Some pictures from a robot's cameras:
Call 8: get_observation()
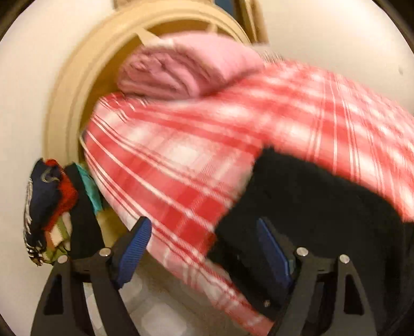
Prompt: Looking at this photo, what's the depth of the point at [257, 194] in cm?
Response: 17.1 cm.

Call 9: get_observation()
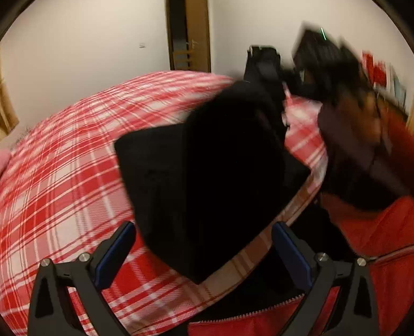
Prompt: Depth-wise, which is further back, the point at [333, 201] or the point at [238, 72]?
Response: The point at [238, 72].

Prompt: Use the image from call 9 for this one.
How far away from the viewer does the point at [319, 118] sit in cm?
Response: 42.7 cm.

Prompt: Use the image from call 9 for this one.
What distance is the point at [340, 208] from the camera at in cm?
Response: 20.4 cm.

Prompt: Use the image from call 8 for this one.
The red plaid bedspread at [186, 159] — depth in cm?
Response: 27.4 cm.

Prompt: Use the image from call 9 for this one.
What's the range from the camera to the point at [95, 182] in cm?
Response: 22.9 cm.

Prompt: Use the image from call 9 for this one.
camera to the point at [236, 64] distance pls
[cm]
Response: 227.7 cm.

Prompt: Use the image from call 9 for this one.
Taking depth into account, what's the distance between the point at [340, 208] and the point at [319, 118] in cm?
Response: 35.2 cm.

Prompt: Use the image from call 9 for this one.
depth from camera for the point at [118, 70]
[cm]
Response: 164.4 cm.

